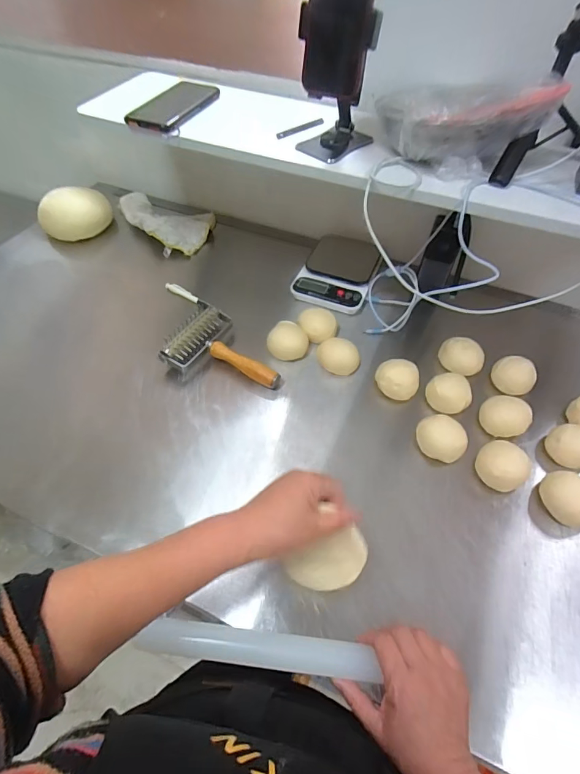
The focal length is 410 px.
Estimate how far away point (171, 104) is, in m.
0.642
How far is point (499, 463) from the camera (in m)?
0.519
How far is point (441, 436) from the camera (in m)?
0.540
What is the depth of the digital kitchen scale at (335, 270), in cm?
76.0
